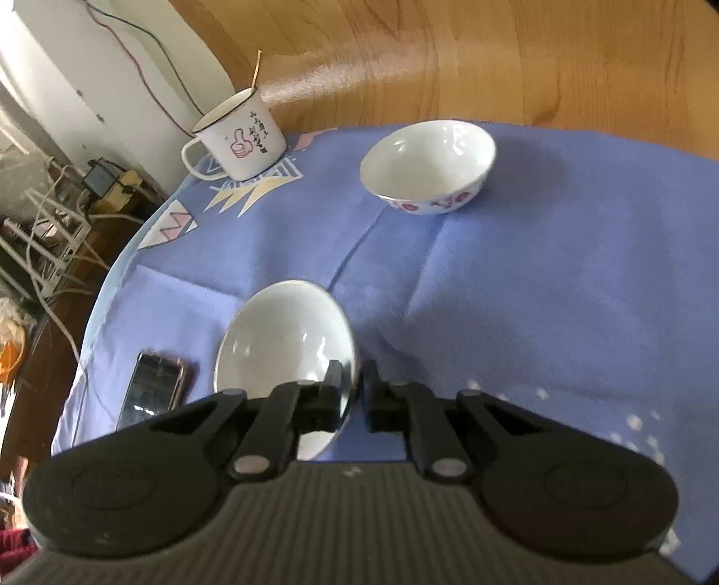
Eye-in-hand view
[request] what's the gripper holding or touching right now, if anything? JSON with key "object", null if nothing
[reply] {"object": "rim of the nearer white bowl, between the fingertips"}
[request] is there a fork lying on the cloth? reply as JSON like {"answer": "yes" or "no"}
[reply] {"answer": "no"}
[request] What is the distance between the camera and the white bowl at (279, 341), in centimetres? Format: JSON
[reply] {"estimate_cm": 16.5}
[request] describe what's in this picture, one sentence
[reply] A black gripper has its fingertips at the rim of a white bowl on a blue cloth, with a dark phone-like object to the left, and a white mug with a thumbs-up print and a second bowl with a floral pattern farther back near a wooden panel.
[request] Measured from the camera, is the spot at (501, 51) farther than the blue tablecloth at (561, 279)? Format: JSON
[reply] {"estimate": true}
